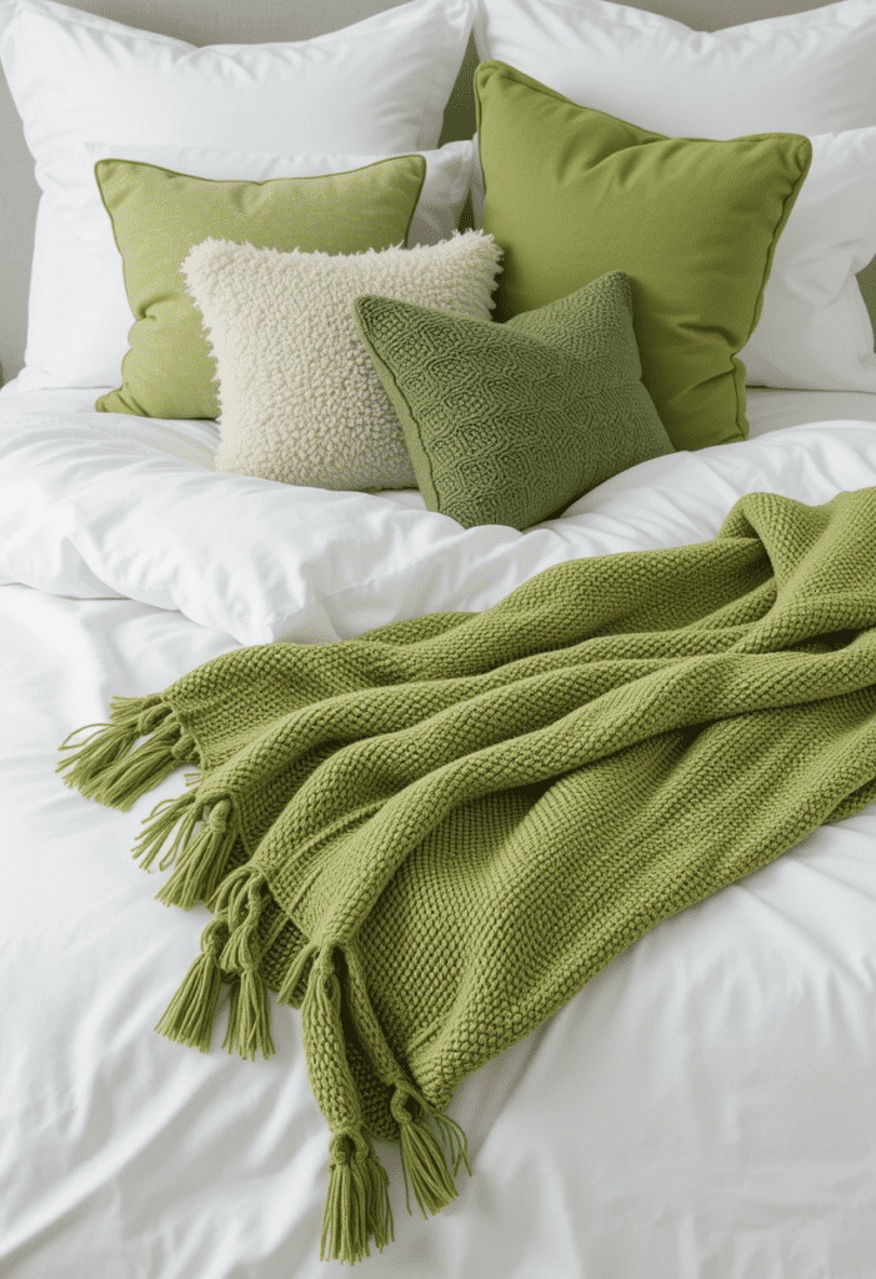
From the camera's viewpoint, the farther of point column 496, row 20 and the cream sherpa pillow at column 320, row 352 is point column 496, row 20.
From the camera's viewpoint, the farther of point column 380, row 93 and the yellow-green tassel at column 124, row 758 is point column 380, row 93.
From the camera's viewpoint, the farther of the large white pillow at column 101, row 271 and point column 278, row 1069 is the large white pillow at column 101, row 271.
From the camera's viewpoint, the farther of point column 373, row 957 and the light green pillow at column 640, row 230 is the light green pillow at column 640, row 230.
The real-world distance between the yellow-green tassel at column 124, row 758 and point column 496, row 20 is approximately 1.669 meters.
